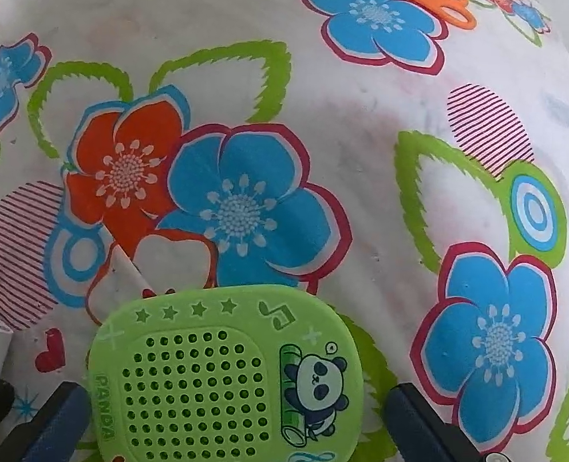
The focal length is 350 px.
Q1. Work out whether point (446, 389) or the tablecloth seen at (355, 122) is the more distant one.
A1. The tablecloth seen at (355, 122) is deeper.

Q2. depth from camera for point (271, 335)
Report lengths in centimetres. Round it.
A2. 10 centimetres, roughly.

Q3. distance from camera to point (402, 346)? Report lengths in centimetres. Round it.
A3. Somewhere near 11 centimetres.

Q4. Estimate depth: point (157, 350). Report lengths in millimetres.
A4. Point (157, 350) sits about 101 millimetres away.

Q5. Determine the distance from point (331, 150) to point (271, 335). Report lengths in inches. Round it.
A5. It comes to 3 inches.

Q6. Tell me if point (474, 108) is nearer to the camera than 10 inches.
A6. yes

